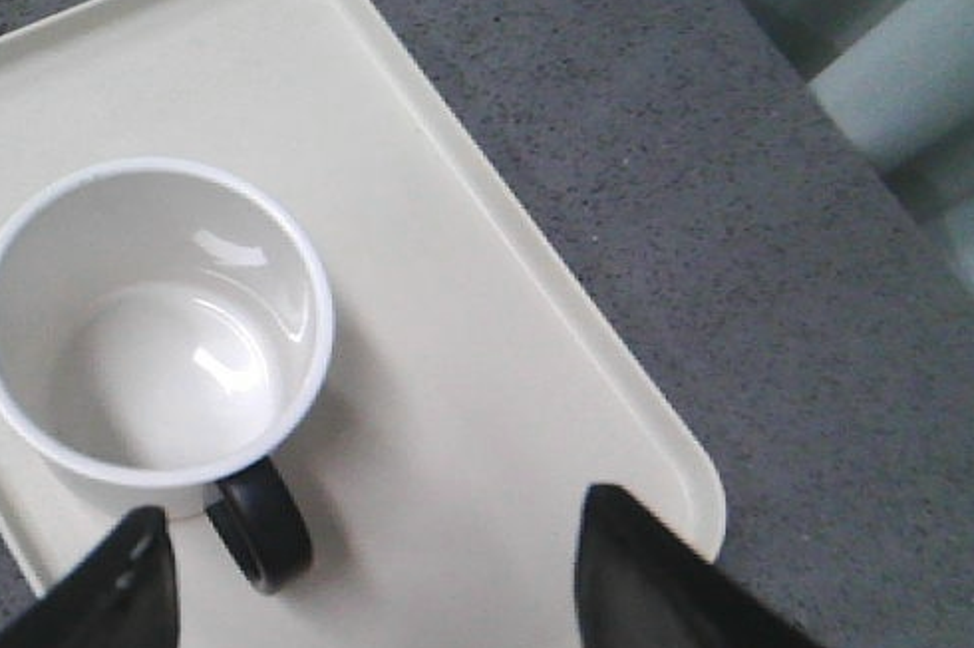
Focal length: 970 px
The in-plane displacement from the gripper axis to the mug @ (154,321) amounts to 7.8 centimeters left and 5.4 centimeters down.
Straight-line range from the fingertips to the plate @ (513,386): 24.7 centimeters.
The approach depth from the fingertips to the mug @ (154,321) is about 22.0 centimeters.
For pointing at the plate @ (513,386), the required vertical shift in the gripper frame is down.
